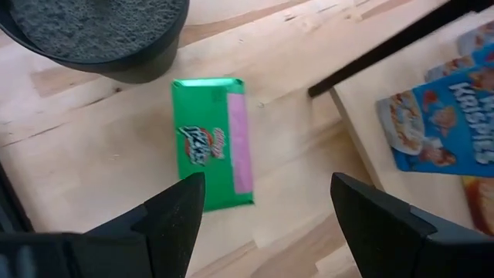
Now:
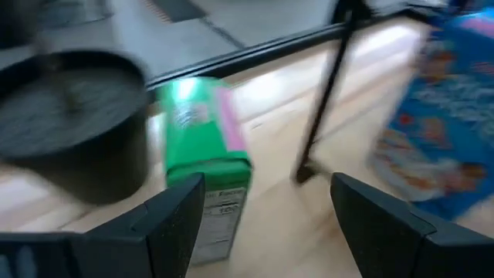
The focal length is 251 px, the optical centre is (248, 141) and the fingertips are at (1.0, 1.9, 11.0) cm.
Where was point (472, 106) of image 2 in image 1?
[487, 122]
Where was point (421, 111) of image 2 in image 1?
[447, 100]
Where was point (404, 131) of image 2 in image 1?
[419, 104]
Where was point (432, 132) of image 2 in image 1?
[443, 119]
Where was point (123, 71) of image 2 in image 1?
out of view
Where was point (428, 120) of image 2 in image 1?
[446, 110]
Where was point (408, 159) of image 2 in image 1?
[409, 122]
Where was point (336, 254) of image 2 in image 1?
[320, 159]
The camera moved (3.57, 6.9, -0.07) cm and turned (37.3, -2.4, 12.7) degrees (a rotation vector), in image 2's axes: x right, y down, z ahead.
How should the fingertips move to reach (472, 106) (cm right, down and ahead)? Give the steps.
Match in image 1: (487, 122)
Lens distortion: small
With the camera's turn undone = (487, 122) rotated by (-37.3, 2.4, -12.7) degrees = (543, 236)
Parallax in y = 236 - 106 = 130 px
Pixels from centre = 236 - 141 = 95 px
Depth = (focal length · move down - pixels from centre · move ahead) / parallax = (251 · 6.9 - 95 · (-0.07)) / 130 = (1731.9 - (-6.65)) / 130 = 1738.55 / 130 = 13.4 cm
Right of the camera = (x - centre x) · depth / focal length = (472 - 248) · 13.4 / 251 = 12.0 cm
Down from the camera = (y - centre y) · depth / focal length = (106 - 141) · 13.4 / 251 = -1.9 cm
Offset = (right, down, depth) - fingertips = (12.0, -1.9, 13.4) - (1.0, 1.9, 11.0) = (11.0, -3.8, 2.4) cm
Would closing now pinch that exact spot? no
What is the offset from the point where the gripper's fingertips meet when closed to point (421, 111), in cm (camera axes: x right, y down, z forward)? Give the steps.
Match in image 1: (447, 100)
Lens distortion: small
With the camera's turn undone = (447, 100) rotated by (-37.3, 2.4, -12.7) degrees = (480, 222)
Parallax in y = 222 - 111 = 111 px
Pixels from centre = 222 - 141 = 81 px
Depth = (focal length · move down - pixels from centre · move ahead) / parallax = (251 · 6.9 - 81 · (-0.07)) / 111 = (1731.9 - (-5.67)) / 111 = 1737.57 / 111 = 15.7 cm
Right of the camera ≈ 11.0 cm
Down from the camera ≈ -1.9 cm
Offset = (right, down, depth) - fingertips = (11.0, -1.9, 15.7) - (1.0, 1.9, 11.0) = (10.0, -3.8, 4.7) cm
Would closing now pinch that exact spot? no
